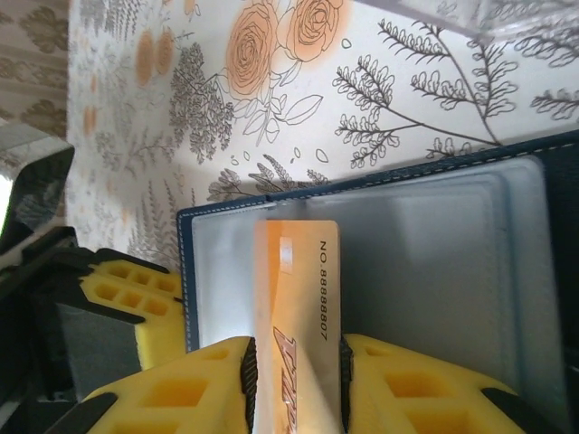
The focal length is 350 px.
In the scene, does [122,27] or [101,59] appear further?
[101,59]

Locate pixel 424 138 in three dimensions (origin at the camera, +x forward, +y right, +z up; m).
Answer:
(0.094, 0.035, 0.021)

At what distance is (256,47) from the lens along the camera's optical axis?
0.501ft

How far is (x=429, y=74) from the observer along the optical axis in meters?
0.09

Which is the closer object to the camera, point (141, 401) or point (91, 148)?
point (141, 401)

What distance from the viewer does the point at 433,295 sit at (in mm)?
87

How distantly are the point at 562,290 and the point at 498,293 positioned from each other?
11 millimetres

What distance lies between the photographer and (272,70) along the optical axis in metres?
0.14

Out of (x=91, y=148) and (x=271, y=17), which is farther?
(x=91, y=148)

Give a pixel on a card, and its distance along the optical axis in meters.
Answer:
(298, 271), 0.100 meters

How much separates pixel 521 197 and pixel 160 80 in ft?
0.76

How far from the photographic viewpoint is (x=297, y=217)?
0.13 m

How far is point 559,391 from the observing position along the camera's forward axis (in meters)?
0.07

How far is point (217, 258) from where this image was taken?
15.5 cm

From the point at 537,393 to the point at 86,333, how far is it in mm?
159

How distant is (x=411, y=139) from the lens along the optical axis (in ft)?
0.32

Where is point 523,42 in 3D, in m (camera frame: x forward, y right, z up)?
(0.076, 0.050, 0.038)
